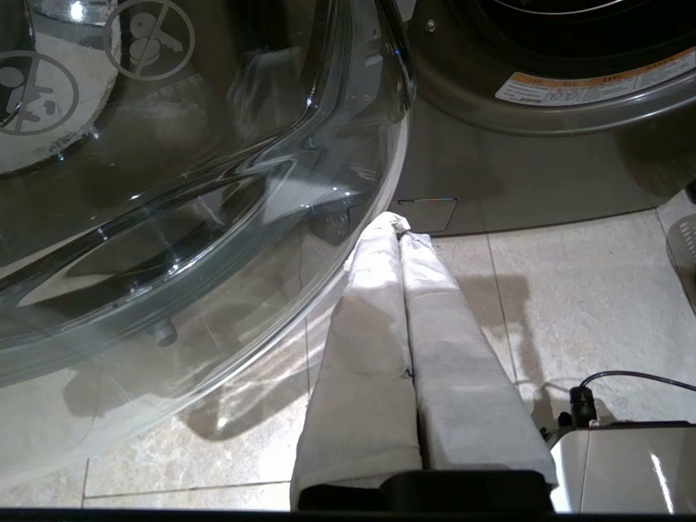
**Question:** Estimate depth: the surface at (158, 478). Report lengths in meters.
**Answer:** Its depth is about 0.681 meters.

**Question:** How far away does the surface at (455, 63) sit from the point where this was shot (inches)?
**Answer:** The depth is 19.2 inches.

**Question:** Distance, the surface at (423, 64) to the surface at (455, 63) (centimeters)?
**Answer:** I get 3.5 centimeters.

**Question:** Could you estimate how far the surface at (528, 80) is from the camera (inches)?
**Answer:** 20.6 inches or so.

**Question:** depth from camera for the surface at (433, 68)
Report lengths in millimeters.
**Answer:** About 489 millimeters from the camera.

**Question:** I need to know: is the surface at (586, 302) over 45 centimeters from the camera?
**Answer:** yes

